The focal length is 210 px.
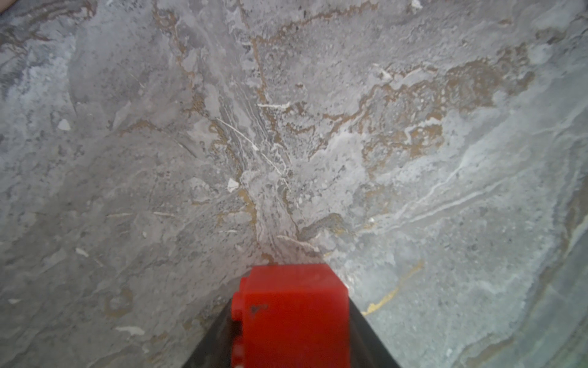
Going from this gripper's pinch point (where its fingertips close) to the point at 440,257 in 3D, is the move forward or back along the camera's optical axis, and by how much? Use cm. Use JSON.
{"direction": "forward", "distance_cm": 1.8}

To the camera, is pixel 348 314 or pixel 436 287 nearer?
pixel 348 314

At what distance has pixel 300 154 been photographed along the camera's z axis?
0.358 feet

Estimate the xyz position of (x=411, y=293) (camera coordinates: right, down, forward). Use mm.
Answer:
(66, 52, 110)

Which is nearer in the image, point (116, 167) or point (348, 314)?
point (348, 314)

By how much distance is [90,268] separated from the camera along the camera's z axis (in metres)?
0.099

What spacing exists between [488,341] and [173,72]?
8.43 inches

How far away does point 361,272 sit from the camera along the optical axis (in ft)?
0.355

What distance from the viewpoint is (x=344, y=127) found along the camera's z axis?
0.112 m

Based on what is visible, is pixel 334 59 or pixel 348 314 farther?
pixel 334 59

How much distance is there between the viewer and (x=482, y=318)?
0.367ft

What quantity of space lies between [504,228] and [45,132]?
0.245 m

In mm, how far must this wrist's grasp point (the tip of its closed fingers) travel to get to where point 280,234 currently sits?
32

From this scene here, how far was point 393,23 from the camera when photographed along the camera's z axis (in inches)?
4.62

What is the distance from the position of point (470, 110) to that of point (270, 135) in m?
0.115

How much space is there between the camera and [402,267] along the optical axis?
0.361 feet

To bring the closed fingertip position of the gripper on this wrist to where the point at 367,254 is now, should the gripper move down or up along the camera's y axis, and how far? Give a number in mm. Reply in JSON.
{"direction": "up", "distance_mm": 19}

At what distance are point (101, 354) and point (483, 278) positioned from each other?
0.651 ft

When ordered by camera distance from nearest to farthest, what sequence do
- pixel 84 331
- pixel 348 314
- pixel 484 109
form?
pixel 348 314 < pixel 84 331 < pixel 484 109

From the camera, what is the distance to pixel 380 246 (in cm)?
11.0

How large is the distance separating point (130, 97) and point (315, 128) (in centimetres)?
9.6

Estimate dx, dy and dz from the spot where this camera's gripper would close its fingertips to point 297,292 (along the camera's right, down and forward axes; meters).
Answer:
(0.004, -0.016, -0.020)

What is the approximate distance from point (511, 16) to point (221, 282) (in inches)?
8.61

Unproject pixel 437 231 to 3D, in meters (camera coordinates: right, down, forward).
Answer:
(0.082, 0.021, 0.113)

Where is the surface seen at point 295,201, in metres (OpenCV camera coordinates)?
(0.004, 0.006, 0.108)

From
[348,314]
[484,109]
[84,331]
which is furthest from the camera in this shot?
[484,109]

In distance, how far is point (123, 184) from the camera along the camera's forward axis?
10.2 centimetres
